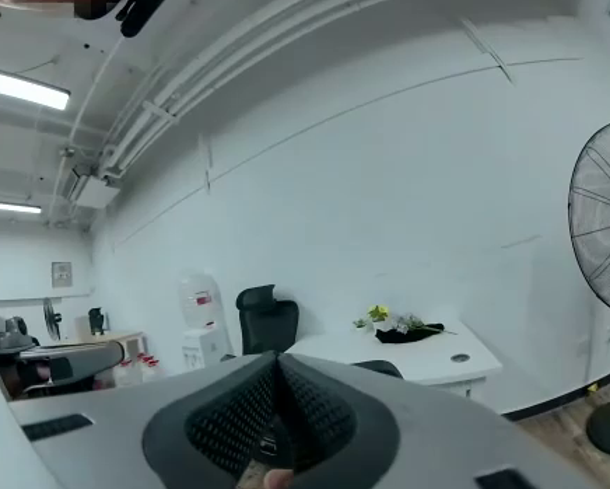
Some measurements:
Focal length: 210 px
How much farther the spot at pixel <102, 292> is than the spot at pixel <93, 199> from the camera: 0.65 m.
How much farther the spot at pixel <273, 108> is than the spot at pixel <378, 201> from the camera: 0.42 m.
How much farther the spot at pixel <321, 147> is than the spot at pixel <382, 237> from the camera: 0.22 m.
